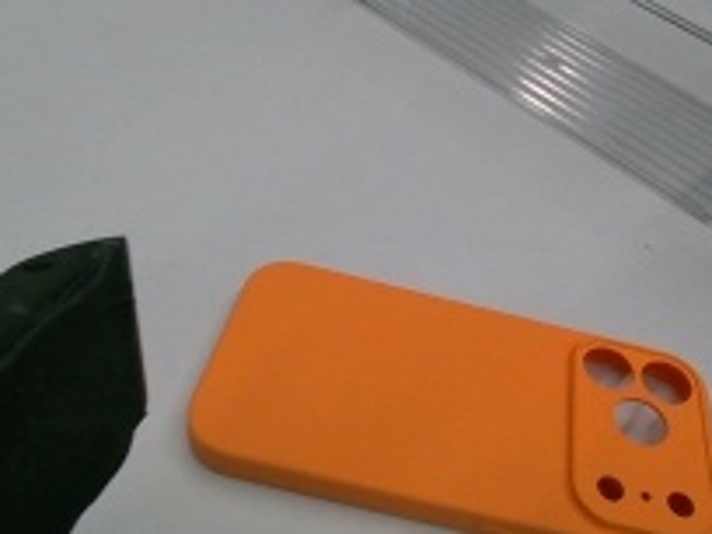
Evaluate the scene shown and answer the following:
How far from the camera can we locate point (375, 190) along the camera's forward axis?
30.3cm

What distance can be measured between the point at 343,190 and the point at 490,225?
59 millimetres

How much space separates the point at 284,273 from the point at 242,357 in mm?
36

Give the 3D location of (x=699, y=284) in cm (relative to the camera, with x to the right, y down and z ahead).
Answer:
(13.7, 0.7, 28.9)

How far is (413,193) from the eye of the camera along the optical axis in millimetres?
305

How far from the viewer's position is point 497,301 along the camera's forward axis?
0.268m

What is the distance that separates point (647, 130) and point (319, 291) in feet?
0.677

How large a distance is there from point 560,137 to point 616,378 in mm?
147

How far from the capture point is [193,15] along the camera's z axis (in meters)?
0.378

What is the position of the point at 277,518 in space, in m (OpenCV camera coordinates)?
(-0.020, 0.066, 0.202)

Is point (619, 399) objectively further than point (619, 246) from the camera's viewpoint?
No

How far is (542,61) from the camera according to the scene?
0.392m

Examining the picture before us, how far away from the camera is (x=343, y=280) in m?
0.249

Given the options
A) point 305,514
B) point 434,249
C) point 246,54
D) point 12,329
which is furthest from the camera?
point 246,54

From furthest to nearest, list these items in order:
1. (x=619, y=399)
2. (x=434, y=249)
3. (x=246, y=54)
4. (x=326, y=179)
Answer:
1. (x=246, y=54)
2. (x=326, y=179)
3. (x=434, y=249)
4. (x=619, y=399)

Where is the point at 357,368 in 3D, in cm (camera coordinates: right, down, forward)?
(0.1, 3.0, 22.6)

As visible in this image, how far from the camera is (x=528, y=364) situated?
0.767 feet

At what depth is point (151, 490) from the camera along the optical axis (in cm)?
20.4

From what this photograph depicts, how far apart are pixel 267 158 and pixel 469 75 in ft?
0.415

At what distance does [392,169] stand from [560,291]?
8.7cm

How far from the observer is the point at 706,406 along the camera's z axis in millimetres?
227

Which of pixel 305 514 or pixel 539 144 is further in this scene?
pixel 539 144
